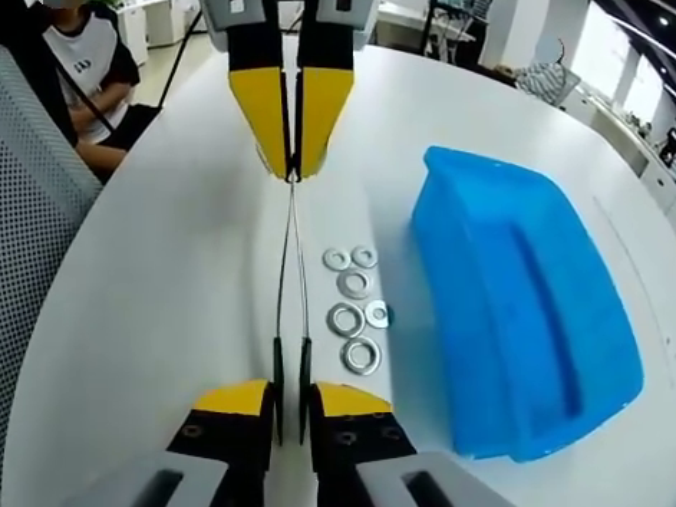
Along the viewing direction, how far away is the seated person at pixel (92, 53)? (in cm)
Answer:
Roughly 42.3 centimeters.
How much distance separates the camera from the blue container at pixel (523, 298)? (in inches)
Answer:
The camera is 7.0 inches from the blue container at pixel (523, 298).
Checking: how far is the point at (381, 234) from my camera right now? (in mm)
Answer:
That's 191 millimeters.
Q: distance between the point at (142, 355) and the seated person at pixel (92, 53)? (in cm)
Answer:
That's roughly 78.2 centimeters.
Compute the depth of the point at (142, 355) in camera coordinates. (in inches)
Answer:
Approximately 4.5 inches.
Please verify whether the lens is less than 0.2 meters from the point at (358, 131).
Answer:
nope
